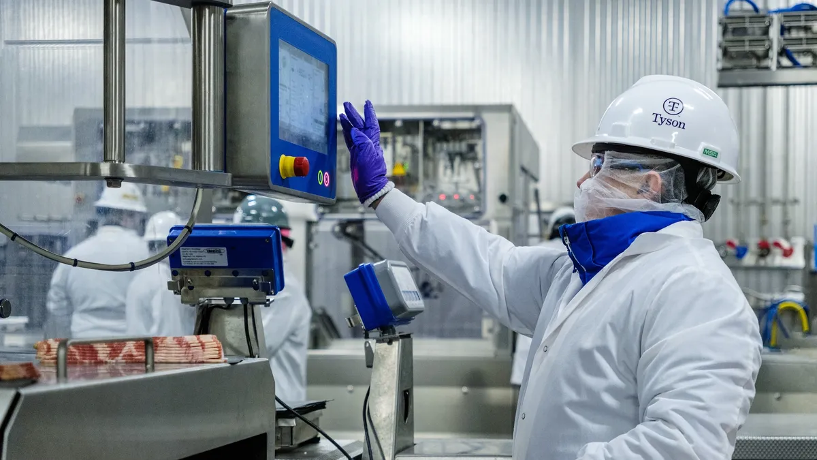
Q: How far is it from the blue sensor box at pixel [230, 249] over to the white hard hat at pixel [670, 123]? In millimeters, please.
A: 907 mm
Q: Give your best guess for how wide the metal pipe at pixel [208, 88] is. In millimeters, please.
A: 52 mm
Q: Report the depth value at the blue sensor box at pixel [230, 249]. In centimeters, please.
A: 253.1 cm
